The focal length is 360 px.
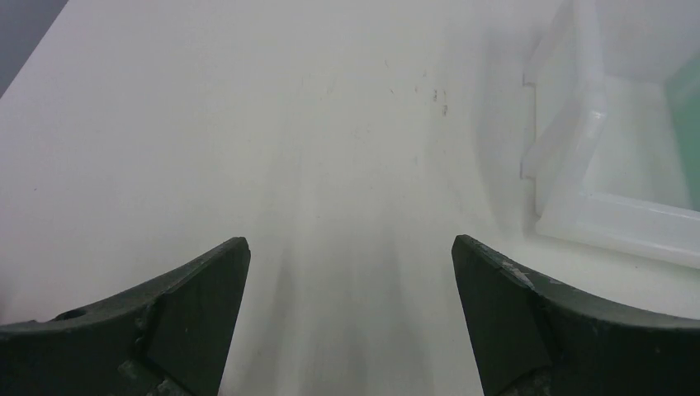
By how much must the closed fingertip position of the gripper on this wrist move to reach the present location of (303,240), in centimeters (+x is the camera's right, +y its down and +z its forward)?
(-3.0, 0.7, 6.9)

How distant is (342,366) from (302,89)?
202 mm

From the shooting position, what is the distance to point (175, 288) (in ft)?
0.295

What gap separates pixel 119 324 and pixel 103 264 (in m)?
0.177

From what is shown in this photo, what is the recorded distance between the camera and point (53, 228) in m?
0.220

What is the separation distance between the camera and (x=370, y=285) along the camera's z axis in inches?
8.05

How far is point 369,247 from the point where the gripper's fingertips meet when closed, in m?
0.068

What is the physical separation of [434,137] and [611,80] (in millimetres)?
161

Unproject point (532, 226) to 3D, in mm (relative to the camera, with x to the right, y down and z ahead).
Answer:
(112, 17, 223)

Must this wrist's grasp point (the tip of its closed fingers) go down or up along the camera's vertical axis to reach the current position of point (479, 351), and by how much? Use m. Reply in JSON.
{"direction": "down", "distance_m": 0.033}

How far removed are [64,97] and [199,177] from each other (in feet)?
0.466

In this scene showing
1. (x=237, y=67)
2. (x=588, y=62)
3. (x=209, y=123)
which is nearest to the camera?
(x=588, y=62)

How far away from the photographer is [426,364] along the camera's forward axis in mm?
184

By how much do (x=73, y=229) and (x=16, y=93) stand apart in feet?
0.481

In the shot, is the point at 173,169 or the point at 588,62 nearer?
the point at 588,62

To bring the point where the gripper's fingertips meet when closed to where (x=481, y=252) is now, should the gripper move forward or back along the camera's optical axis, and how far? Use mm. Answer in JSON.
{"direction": "back", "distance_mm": 31}

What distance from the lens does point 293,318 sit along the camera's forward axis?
195mm

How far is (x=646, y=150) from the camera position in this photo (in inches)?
9.94

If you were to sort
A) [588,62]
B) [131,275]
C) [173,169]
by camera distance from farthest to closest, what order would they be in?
[173,169] > [131,275] > [588,62]

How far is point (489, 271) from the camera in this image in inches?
4.29

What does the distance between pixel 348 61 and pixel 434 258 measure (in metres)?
0.181

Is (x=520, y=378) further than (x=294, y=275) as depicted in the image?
No

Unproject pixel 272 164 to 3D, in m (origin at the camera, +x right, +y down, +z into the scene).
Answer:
(-0.057, -0.024, 0.246)

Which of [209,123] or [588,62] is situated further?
[209,123]

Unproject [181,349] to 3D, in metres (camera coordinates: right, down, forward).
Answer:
(-0.044, 0.038, 0.090)

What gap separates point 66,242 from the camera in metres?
0.215

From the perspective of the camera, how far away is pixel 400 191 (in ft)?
0.772
